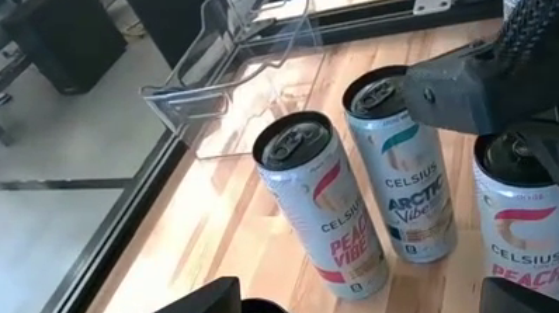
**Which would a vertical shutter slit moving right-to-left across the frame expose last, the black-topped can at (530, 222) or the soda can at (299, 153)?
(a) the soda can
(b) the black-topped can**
a

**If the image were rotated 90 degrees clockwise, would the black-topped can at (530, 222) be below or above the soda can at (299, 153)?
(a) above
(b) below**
b

